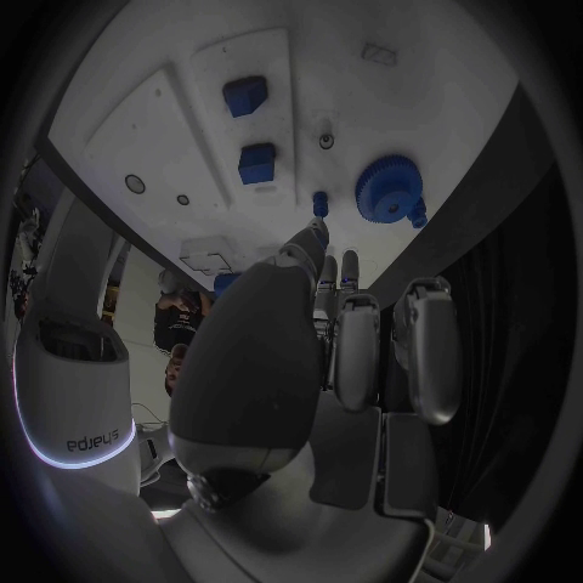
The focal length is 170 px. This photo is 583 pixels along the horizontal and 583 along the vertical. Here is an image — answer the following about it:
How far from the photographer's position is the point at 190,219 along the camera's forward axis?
0.148 meters

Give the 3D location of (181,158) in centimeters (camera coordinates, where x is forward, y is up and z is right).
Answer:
(9.0, 8.0, -8.4)

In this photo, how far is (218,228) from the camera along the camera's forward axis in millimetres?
180

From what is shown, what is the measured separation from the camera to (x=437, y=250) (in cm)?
20.2

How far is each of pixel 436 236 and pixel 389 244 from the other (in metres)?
0.075

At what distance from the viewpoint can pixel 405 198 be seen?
0.107 metres

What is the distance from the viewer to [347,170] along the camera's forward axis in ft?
0.382

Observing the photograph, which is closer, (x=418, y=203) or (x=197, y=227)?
(x=418, y=203)

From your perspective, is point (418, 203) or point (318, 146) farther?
point (418, 203)

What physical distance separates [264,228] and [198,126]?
114mm

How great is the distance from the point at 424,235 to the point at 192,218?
0.284m

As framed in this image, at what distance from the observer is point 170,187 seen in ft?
0.362

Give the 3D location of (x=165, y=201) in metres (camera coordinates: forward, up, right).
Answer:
(0.122, 0.071, -0.124)

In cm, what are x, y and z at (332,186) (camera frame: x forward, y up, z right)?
(13.3, 7.6, 3.5)

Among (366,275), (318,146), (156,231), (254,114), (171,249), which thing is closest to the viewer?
(254,114)

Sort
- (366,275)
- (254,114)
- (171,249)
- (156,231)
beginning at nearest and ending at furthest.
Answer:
(254,114) → (156,231) → (171,249) → (366,275)

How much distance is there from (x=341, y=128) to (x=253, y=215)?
0.366ft

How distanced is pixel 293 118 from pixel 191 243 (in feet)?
0.594

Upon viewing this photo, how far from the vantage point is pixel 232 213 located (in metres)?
0.160

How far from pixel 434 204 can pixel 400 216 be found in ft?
0.185

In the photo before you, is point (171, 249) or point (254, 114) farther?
point (171, 249)

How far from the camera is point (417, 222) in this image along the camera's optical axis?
0.130 meters

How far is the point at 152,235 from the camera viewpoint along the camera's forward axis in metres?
0.175
